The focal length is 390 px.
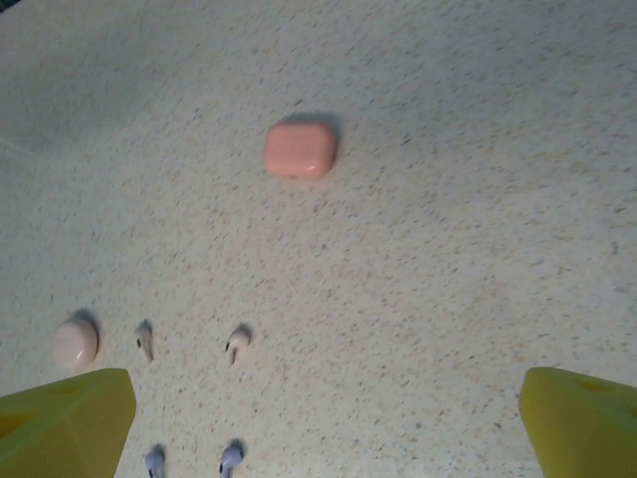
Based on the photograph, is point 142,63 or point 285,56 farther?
point 142,63

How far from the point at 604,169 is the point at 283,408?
279mm

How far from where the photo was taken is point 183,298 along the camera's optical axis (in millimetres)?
352

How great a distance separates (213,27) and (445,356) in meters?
0.37

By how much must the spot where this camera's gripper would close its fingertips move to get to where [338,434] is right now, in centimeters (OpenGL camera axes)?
(1.3, -10.5, -19.1)

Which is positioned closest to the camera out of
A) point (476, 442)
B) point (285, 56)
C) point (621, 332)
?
point (621, 332)

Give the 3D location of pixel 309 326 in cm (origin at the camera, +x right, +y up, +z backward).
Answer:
(-0.8, -6.5, -30.4)

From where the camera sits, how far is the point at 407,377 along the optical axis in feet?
0.89

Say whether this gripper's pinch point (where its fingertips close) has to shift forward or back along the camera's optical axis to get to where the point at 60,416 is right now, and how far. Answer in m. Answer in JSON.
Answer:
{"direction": "back", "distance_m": 0.023}

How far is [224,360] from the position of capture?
0.33 m

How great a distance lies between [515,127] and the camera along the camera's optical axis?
0.878 ft

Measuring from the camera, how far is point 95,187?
16.32 inches

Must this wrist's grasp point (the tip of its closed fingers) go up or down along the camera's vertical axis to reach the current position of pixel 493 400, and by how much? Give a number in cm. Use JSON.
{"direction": "down", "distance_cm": 6.7}

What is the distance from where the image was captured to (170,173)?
0.38m

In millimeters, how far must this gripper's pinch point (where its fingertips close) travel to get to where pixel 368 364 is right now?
200

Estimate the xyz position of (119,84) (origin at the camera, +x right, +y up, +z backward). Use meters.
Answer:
(-0.218, 0.173, -0.422)

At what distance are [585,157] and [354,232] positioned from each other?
0.16 meters

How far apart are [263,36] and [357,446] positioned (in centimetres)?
35.6

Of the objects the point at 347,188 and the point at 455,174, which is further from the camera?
the point at 347,188

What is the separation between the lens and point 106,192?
407mm

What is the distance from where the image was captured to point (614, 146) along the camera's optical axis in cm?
24.4

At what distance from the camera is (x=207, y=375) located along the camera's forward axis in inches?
13.04

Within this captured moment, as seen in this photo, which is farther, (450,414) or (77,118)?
(77,118)

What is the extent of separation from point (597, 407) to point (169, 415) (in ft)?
1.14

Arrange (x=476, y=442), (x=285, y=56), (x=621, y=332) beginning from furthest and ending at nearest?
(x=285, y=56) > (x=476, y=442) > (x=621, y=332)

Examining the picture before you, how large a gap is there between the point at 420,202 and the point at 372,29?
0.501ft

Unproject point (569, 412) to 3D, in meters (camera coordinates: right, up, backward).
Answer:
(0.050, -0.034, -0.076)
